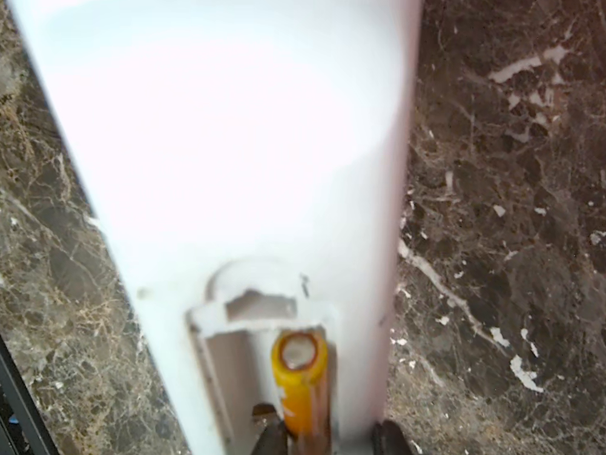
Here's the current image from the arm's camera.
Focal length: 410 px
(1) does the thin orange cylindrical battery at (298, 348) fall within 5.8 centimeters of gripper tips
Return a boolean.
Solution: True
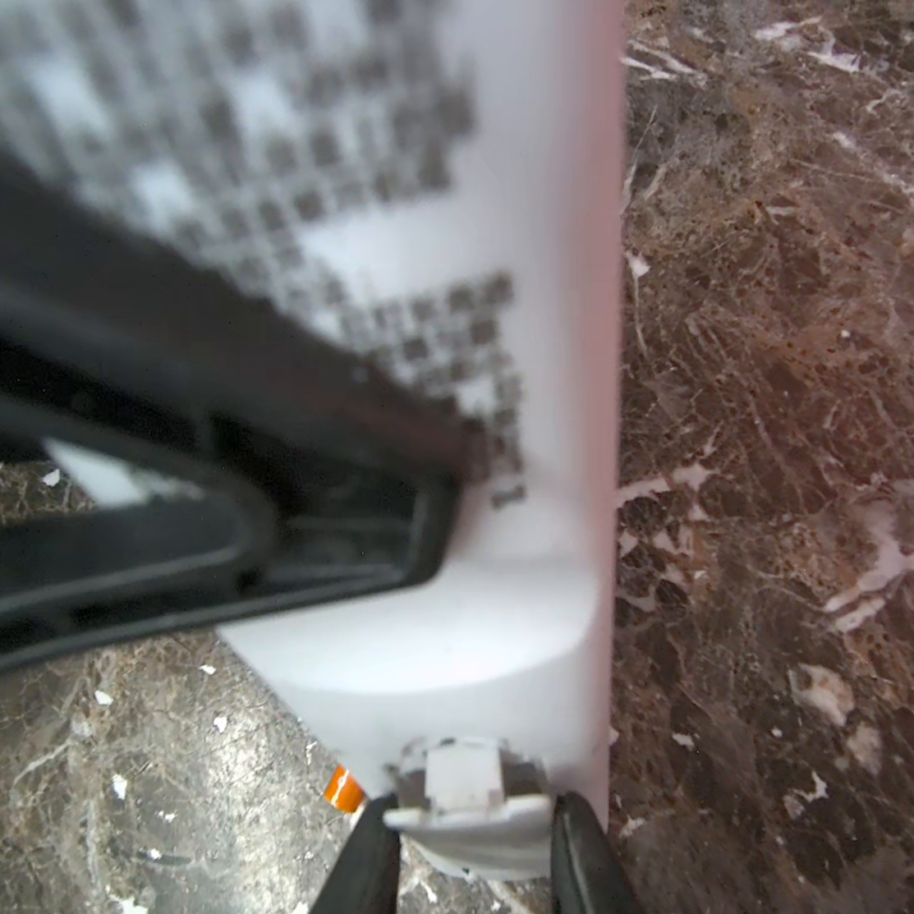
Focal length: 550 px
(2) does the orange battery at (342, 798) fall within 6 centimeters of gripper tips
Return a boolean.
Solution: False
